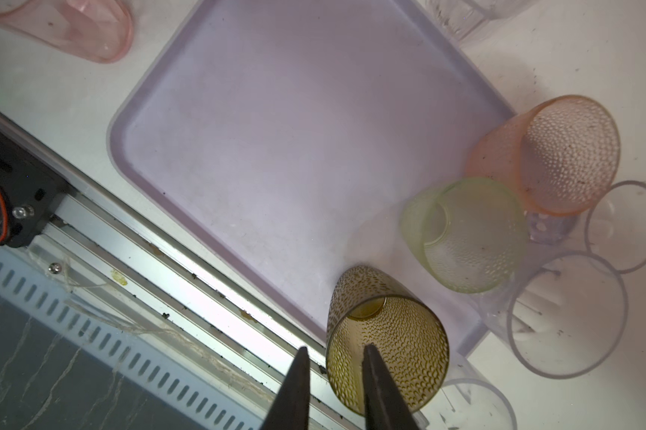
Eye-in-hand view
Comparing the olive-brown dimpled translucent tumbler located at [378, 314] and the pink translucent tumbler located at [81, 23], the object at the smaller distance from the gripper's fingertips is the olive-brown dimpled translucent tumbler.
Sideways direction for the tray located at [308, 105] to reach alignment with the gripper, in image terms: right.
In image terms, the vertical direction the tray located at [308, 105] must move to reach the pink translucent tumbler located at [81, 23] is up.
